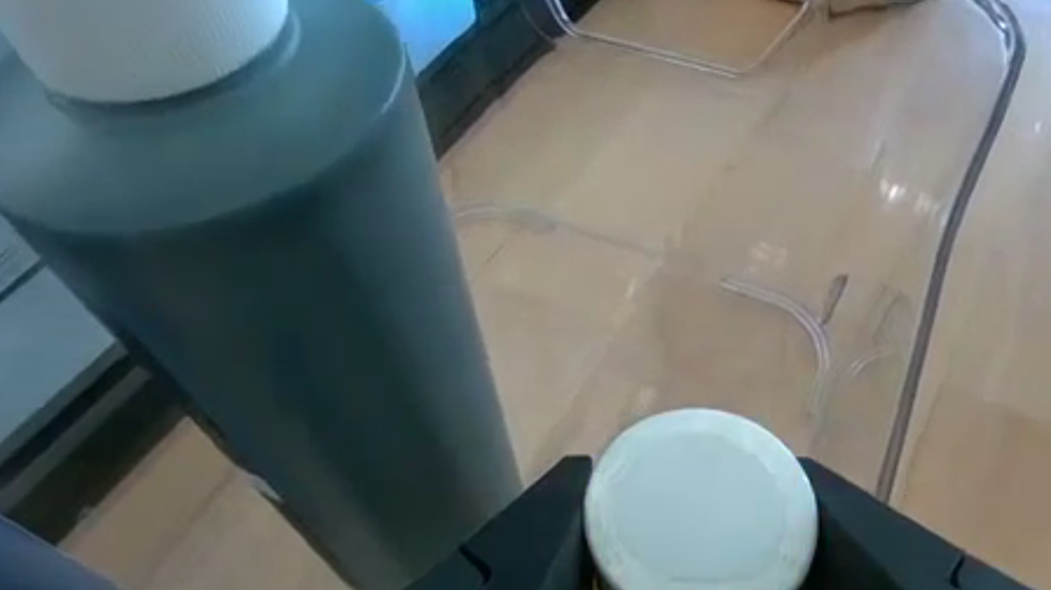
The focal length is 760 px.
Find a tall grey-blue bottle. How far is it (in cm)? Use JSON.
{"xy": [218, 190], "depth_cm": 7.5}
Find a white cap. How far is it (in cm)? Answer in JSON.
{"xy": [134, 12], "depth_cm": 6.8}
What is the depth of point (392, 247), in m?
0.092
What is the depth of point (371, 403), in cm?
10.6
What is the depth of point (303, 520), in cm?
13.0
